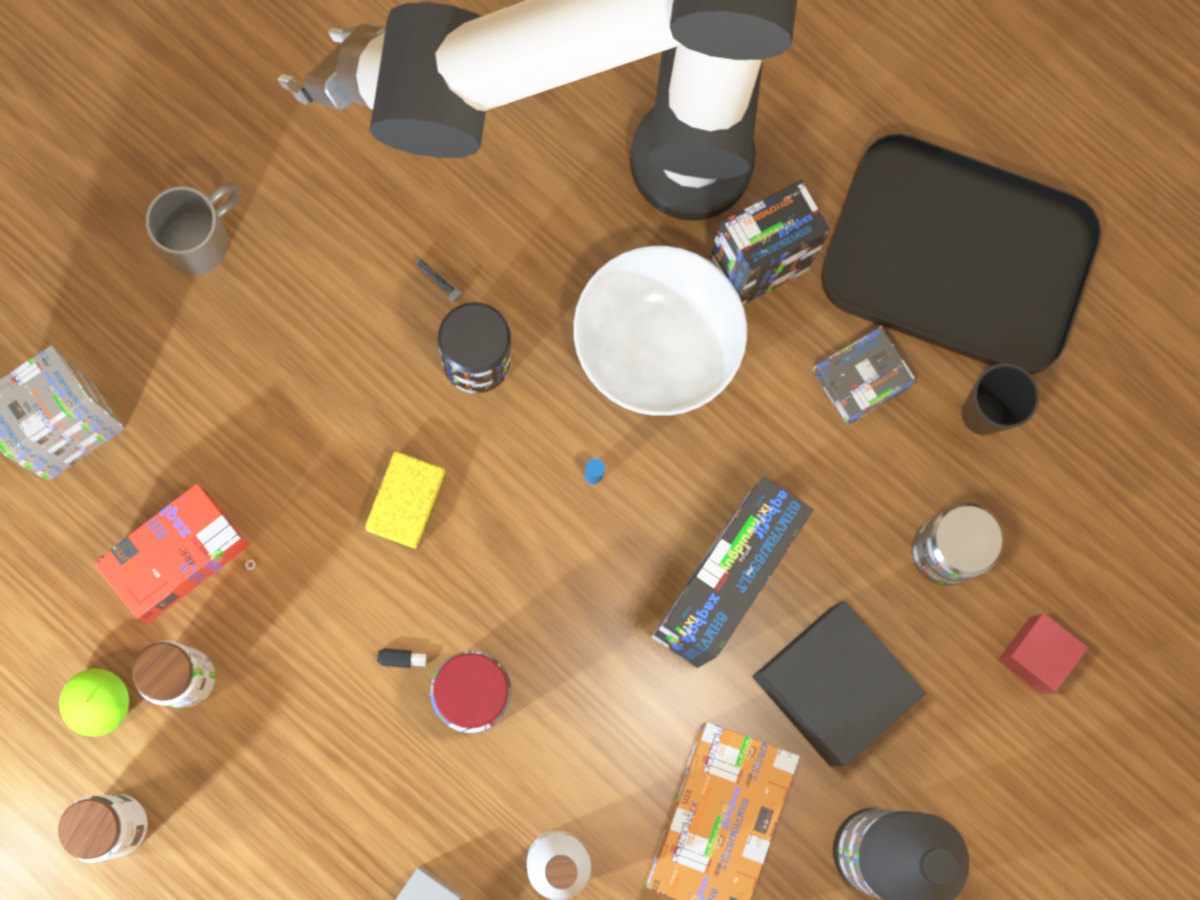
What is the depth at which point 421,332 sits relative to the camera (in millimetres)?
2024

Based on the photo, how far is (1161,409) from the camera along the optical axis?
80.36 inches

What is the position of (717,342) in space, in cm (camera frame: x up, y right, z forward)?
(11.4, 12.5, 201.7)

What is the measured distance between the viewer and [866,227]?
205.9cm

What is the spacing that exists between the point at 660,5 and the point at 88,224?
75.9 cm

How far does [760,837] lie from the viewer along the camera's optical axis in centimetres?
188.4

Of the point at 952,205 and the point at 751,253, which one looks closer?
the point at 751,253

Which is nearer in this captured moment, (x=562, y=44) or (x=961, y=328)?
(x=562, y=44)

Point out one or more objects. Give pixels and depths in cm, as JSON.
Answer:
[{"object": "box", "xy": [171, 554], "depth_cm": 190.6}]

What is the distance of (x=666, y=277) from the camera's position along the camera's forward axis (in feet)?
6.635

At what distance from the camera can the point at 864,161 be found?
2071 millimetres

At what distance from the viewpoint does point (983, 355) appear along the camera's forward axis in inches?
79.51

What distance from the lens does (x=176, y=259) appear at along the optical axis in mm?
1967

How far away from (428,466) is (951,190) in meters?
0.643

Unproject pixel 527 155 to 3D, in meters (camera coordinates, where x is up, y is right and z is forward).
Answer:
(0.319, -0.079, 2.060)

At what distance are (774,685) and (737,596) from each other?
144 millimetres

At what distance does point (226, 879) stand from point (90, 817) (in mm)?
184
